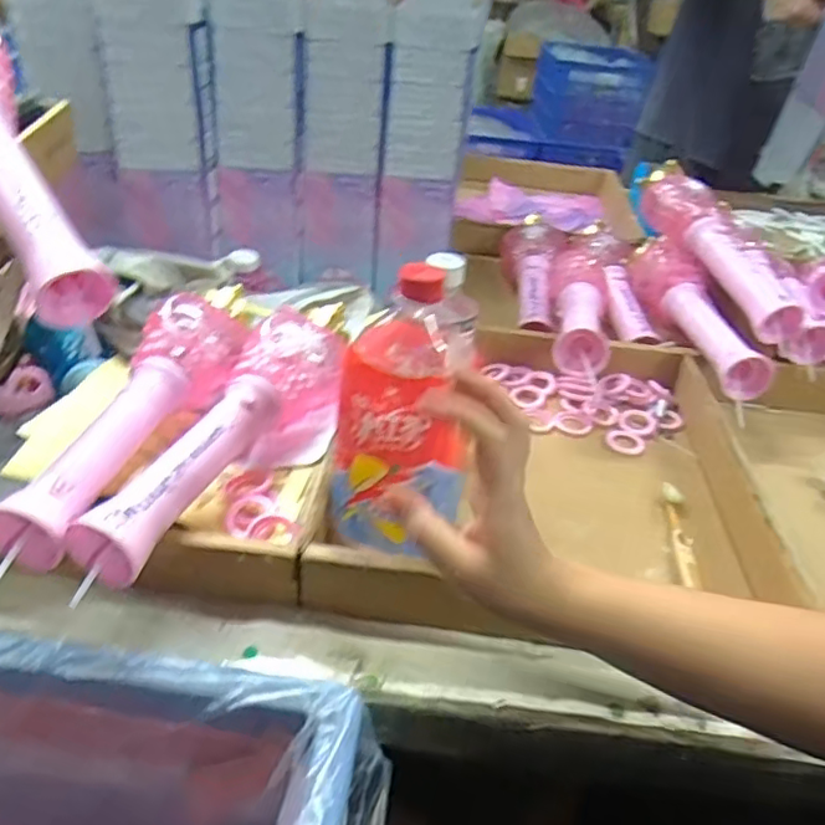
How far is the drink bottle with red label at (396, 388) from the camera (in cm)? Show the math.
Opposite edges: (423, 262), (392, 554)
True span ~ 20.8 cm
Span in pixels = sqrt((423 - 392)**2 + (554 - 262)**2) = 294 px
Focal length ~ 700 px
Distance = focal length * true span / span in pixels = 700 * 20.8 / 294 = 49.5 cm
